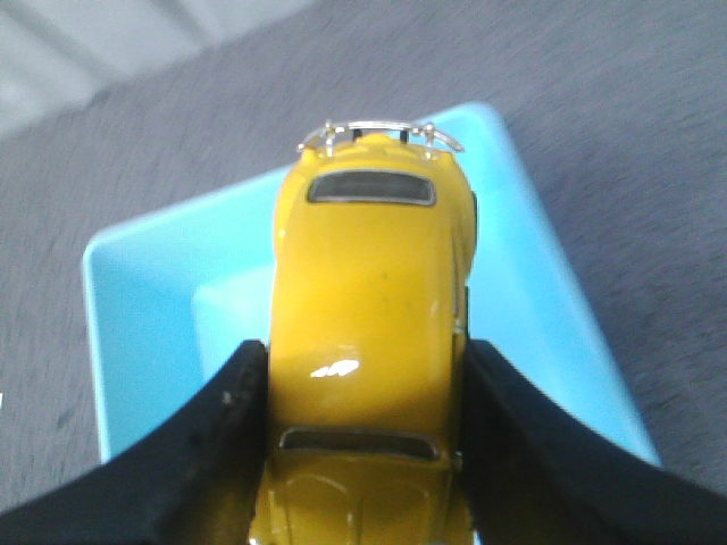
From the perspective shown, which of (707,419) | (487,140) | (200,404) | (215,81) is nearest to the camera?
(200,404)

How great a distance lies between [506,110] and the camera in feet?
1.305

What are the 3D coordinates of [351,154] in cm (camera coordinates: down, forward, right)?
(-2.0, 11.8, -0.3)

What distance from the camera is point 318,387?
9.6 cm

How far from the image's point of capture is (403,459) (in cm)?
9.5

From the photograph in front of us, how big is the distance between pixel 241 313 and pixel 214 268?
0.039 m

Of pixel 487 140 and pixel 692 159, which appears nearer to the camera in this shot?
pixel 487 140

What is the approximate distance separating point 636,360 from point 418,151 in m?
0.267

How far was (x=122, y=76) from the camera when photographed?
461mm

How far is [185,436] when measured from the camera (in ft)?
0.249

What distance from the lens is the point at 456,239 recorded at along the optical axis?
0.111 metres

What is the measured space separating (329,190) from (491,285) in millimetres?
260

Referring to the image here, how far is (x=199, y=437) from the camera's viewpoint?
0.075m

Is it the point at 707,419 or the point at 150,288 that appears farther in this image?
the point at 150,288

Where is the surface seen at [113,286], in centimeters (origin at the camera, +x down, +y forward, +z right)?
(2.1, 32.0, -14.3)

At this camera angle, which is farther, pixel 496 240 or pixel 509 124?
pixel 509 124

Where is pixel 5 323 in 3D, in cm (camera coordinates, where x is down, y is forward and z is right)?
(5.5, 42.6, -27.0)

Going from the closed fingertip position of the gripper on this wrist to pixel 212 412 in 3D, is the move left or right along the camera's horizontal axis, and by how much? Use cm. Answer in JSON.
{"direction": "left", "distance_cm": 2.2}

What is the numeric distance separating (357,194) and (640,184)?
309 mm

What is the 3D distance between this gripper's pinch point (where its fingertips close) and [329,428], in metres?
0.022

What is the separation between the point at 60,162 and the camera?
18.41 inches

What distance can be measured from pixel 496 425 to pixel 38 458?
0.403 m

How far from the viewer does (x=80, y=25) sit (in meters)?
0.397

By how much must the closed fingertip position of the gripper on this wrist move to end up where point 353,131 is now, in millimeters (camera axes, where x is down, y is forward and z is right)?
(-61, 17, -2)

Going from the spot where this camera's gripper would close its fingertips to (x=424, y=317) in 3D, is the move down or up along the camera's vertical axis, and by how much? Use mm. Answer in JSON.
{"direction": "up", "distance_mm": 21}

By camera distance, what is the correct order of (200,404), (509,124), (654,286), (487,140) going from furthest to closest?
(509,124), (654,286), (487,140), (200,404)

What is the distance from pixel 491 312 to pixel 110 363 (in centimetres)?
21.9
